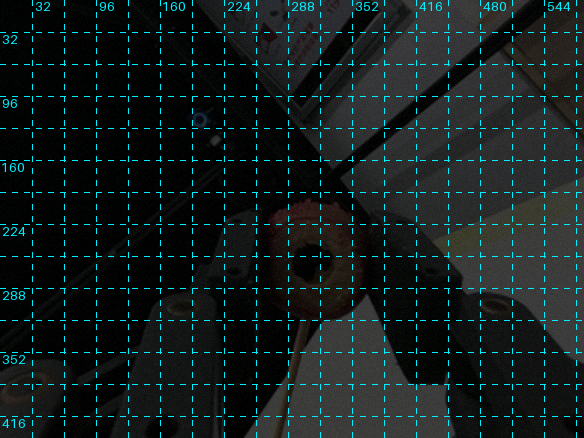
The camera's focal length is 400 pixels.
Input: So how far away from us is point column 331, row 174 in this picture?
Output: 148.8cm
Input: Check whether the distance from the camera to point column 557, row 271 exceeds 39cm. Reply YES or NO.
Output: NO
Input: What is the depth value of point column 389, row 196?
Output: 170.3cm
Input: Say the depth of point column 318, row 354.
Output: 52.1cm
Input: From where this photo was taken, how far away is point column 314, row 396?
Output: 43.6cm
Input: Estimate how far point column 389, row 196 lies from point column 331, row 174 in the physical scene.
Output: 35.2cm
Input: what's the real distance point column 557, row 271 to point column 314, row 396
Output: 27.2cm
